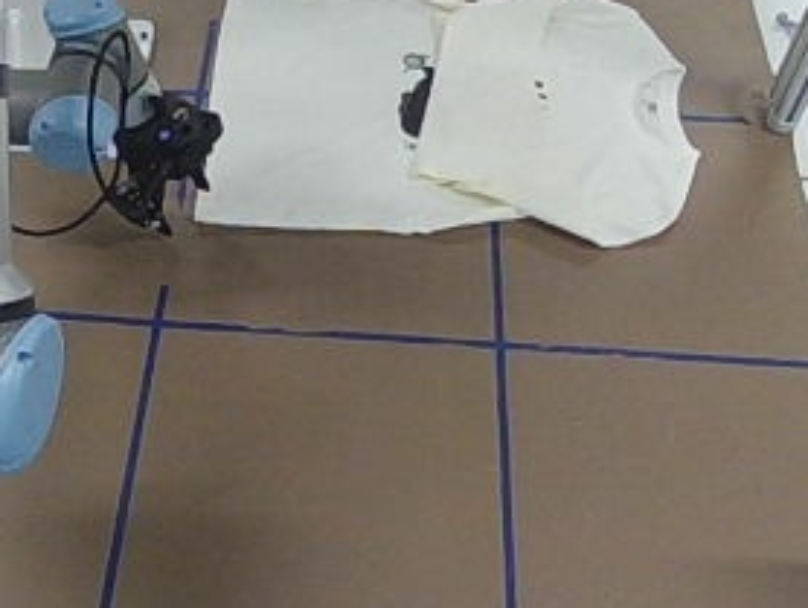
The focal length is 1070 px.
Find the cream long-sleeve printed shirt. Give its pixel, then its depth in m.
(356, 106), 1.465 m
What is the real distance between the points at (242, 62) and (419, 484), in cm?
70.2
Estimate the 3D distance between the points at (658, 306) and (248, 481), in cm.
53.6
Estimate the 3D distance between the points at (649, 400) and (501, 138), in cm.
43.7
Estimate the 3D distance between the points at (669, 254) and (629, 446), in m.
0.290
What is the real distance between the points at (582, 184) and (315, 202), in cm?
34.7
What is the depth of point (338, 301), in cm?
127.5
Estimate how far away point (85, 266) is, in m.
1.304
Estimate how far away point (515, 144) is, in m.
1.421
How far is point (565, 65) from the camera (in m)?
1.513
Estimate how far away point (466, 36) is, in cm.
153.9
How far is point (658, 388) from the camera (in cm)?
121.0
